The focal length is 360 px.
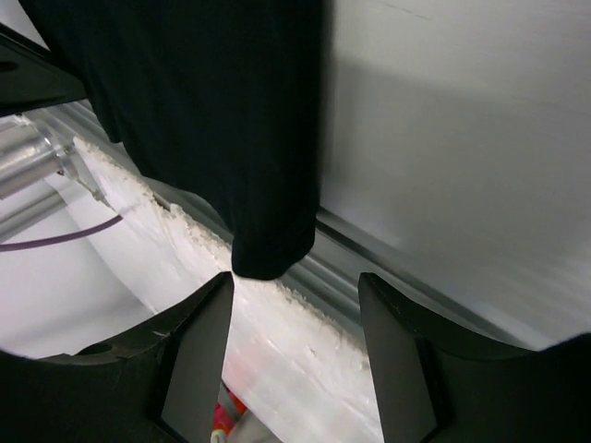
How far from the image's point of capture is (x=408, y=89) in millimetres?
83

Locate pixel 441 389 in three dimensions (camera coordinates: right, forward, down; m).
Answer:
(0.026, 0.066, 0.030)

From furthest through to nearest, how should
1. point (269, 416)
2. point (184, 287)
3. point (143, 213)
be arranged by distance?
1. point (269, 416)
2. point (184, 287)
3. point (143, 213)

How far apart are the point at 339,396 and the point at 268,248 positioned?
0.15m

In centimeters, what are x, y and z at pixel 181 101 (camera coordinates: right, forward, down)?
(-4.7, 14.2, -4.8)

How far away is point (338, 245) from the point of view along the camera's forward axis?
14.6 cm

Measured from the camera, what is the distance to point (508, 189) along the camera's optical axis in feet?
0.27

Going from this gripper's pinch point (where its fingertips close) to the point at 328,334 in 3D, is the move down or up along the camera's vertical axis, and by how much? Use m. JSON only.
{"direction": "down", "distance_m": 0.036}

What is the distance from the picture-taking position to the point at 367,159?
10.6 cm

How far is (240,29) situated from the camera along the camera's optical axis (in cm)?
10.0

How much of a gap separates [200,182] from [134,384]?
127 mm

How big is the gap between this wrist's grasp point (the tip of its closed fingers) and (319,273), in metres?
0.03

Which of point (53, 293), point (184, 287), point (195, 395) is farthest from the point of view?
point (53, 293)

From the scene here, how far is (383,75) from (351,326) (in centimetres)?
13.3

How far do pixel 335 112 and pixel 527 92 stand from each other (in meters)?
0.05

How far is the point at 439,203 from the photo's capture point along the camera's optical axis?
0.10m

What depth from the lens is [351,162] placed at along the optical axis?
0.11 meters

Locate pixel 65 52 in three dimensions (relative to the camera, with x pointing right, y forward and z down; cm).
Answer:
(-13.4, 20.5, -9.8)

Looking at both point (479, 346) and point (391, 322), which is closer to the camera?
point (479, 346)

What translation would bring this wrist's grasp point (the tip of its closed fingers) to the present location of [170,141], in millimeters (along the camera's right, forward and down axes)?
(-59, 21, -62)

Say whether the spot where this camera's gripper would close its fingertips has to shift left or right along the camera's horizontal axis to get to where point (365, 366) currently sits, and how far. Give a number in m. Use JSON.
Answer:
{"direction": "right", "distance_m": 0.036}

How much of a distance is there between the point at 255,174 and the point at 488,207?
78 millimetres

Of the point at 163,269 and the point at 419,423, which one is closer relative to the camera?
the point at 419,423

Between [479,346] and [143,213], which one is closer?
[479,346]

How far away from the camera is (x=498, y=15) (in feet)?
0.21

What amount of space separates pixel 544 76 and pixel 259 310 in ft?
0.71

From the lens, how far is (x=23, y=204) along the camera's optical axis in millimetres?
675
